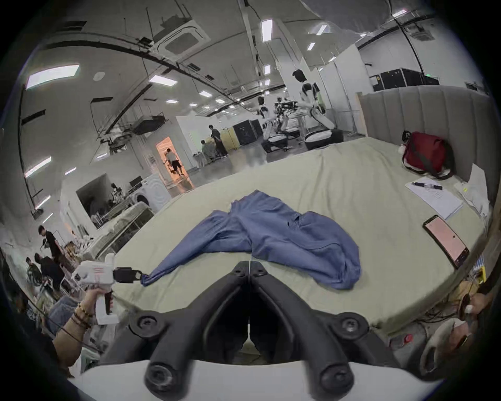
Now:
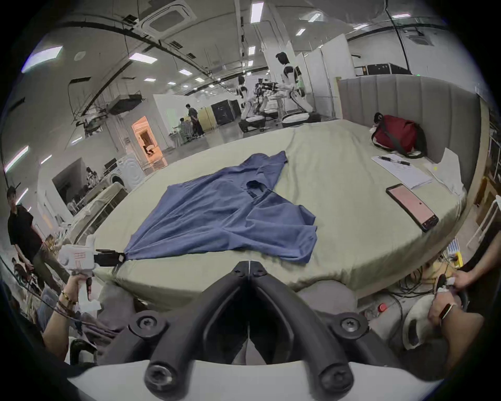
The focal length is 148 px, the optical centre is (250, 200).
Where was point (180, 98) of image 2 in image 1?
[203, 119]
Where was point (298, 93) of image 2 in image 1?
[318, 110]
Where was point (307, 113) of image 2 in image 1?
[329, 131]
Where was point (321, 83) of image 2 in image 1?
[339, 97]
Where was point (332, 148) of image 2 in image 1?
[364, 174]
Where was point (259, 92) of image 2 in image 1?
[279, 112]
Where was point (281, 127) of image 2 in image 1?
[304, 147]
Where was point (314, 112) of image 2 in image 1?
[335, 129]
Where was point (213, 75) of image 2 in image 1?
[232, 96]
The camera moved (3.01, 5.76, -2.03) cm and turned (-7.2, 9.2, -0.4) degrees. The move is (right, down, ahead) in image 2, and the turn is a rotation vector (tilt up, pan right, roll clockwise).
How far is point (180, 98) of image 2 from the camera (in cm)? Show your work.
Match in image 1: (203, 119)
Lens distortion: too large to triangulate
Depth by eye ≈ 608.9 cm
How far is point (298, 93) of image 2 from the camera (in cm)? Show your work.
Match in image 1: (318, 110)
Lens distortion: too large to triangulate
Depth by eye ≈ 202.8 cm
